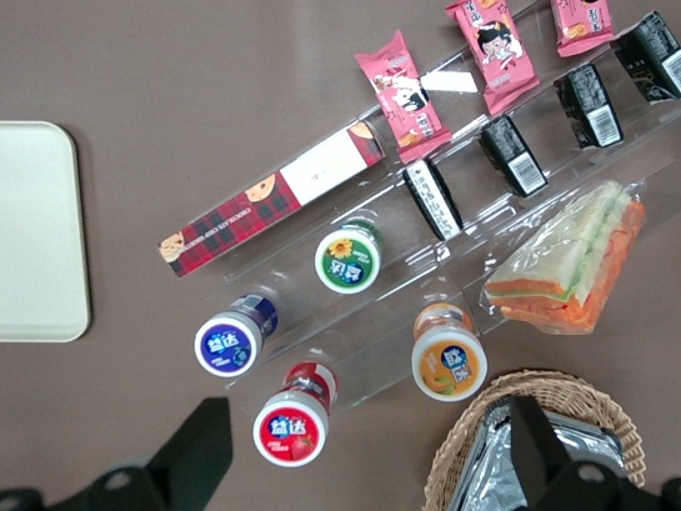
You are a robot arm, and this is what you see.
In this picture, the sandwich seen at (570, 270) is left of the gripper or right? Right.
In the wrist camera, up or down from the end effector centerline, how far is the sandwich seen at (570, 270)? 0.008 m up.
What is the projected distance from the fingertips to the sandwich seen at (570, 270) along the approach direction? Approximately 0.173 m.
